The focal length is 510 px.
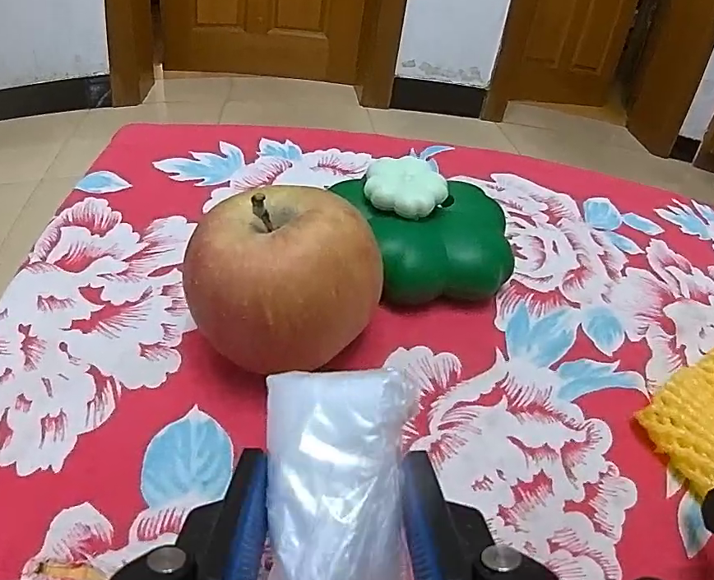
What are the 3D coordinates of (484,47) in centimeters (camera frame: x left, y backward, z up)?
(-45.3, -162.3, 87.2)

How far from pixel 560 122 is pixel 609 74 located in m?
0.553

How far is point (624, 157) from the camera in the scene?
1.853 meters

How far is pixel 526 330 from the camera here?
22.4cm

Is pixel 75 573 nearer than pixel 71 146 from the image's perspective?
Yes

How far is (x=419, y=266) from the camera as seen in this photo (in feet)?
0.702

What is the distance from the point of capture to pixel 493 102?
1778mm

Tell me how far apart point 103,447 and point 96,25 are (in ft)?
5.689

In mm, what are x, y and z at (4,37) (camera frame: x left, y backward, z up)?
(1218, -1298, 927)

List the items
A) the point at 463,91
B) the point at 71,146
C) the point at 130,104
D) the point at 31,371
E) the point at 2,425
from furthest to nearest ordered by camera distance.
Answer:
the point at 463,91
the point at 130,104
the point at 71,146
the point at 31,371
the point at 2,425

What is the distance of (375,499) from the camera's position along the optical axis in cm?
10.1

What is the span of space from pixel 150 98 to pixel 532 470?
1.850 meters

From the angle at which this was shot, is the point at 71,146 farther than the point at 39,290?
Yes

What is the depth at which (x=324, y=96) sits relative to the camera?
1763mm

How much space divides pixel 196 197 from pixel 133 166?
60 mm

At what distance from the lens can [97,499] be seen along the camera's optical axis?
140 mm

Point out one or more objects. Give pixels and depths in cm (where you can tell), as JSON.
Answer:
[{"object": "apple", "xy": [283, 276], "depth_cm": 15.1}, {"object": "red flowered tablecloth", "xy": [85, 317], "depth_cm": 19.5}, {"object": "folded clear plastic bag", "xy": [336, 515]}, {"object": "green flower-shaped box", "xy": [443, 248], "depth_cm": 22.1}]

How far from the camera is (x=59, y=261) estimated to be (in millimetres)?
219
